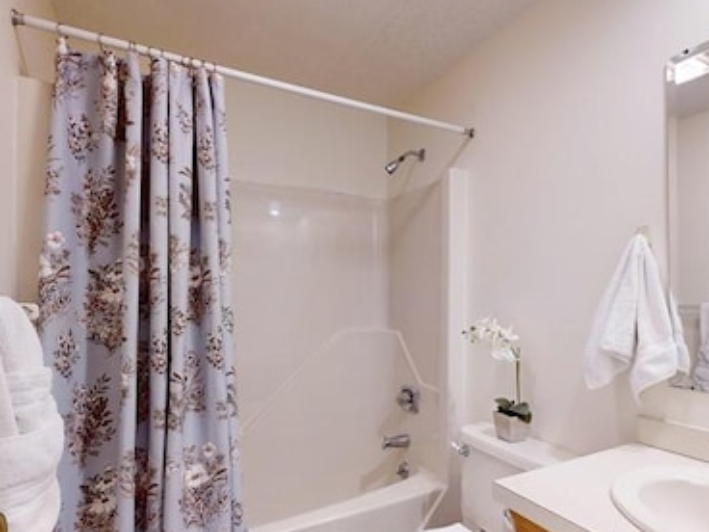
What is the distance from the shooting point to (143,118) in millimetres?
1581

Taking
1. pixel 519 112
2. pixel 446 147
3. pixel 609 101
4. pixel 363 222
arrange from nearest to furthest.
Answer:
pixel 609 101 → pixel 519 112 → pixel 446 147 → pixel 363 222

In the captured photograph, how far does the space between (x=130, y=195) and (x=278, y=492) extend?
157cm

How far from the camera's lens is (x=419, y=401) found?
2310 mm

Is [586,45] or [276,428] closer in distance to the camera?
[586,45]

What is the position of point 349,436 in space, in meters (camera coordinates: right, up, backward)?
(0.00, -0.89, -2.50)

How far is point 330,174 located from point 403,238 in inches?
21.2

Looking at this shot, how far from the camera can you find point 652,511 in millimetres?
869

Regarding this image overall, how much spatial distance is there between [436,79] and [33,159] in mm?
1620

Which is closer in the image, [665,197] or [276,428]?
[665,197]

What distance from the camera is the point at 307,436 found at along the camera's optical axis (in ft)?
8.01

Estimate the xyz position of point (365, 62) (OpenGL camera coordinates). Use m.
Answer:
(0.08, 0.92, -2.28)

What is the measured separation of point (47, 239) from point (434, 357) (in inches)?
58.1

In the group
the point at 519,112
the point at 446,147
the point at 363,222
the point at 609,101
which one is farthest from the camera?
the point at 363,222

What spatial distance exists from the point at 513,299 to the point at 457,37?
1113 millimetres

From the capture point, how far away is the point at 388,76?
2.38 meters

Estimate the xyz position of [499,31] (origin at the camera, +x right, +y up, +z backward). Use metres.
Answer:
(0.60, 0.94, -1.89)

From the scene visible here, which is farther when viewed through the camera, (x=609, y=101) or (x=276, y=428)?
(x=276, y=428)

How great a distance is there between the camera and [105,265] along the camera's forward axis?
152 cm

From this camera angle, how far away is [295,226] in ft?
8.64

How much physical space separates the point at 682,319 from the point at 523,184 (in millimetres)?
797

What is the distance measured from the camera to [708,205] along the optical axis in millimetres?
1109

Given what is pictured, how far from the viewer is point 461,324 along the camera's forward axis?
2.03m
